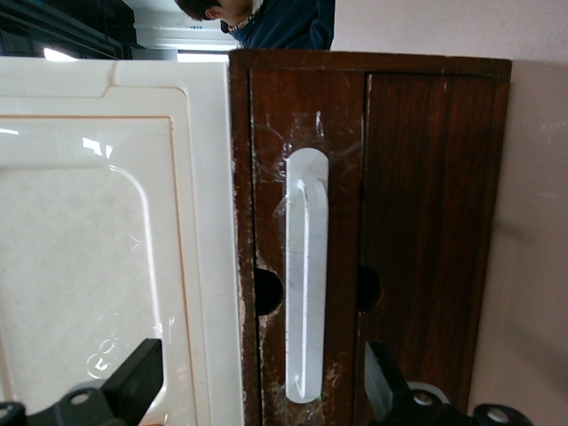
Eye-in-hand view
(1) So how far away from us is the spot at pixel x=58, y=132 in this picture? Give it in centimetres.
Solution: That's 22.7 cm.
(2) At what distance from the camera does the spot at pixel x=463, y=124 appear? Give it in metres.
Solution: 0.258 m.
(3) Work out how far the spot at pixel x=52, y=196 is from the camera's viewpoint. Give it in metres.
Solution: It's roughly 0.237 m from the lens.
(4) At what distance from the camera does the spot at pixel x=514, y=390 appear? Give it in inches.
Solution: Roughly 10.7 in from the viewpoint.
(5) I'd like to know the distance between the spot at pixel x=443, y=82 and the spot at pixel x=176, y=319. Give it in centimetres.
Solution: My estimate is 26.9 cm.
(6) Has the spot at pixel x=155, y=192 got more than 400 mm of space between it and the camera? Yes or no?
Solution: no
